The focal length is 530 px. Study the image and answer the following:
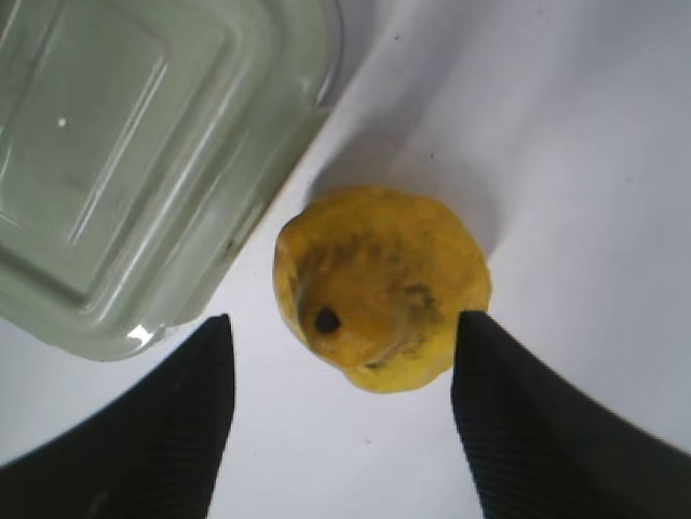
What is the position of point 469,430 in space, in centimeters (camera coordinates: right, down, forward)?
(2.5, 3.9, 11.0)

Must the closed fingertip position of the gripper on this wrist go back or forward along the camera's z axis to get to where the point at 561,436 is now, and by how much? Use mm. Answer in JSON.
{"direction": "back", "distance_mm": 48}

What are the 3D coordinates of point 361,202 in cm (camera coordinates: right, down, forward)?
(0.4, -1.2, 16.4)

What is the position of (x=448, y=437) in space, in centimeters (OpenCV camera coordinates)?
(4.5, 8.8, 23.7)

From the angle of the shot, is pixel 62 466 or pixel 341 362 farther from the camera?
pixel 341 362

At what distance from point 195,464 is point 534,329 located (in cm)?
15.9

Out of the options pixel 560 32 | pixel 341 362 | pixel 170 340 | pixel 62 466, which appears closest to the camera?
pixel 62 466

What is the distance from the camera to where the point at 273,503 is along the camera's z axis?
26.1cm

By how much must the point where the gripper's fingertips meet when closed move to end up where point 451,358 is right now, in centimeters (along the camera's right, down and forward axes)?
(3.3, 1.1, 4.3)

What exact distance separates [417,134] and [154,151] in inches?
3.90

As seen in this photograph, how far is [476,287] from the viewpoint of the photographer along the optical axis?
0.551 feet

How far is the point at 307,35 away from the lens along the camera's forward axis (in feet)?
0.62

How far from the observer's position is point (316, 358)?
231mm

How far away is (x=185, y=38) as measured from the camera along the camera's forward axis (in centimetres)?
19.1

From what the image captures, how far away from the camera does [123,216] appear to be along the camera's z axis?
0.21 meters

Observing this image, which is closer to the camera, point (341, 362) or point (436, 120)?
point (341, 362)

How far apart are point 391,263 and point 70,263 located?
0.15 metres

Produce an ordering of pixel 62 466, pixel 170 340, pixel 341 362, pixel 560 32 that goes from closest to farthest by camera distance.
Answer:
pixel 62 466 → pixel 341 362 → pixel 560 32 → pixel 170 340

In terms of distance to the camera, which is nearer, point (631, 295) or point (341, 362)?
point (341, 362)

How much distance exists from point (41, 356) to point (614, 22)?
0.27m

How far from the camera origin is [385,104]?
193 mm

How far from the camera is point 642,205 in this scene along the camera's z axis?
19.5 cm

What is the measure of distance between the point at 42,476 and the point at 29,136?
0.18m

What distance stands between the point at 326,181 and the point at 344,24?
0.185 feet

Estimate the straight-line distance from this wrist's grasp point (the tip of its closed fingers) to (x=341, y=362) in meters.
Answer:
0.01

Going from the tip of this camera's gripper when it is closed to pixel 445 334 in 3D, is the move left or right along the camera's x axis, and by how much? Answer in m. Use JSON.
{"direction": "right", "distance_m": 0.030}

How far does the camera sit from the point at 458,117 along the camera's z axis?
0.19m
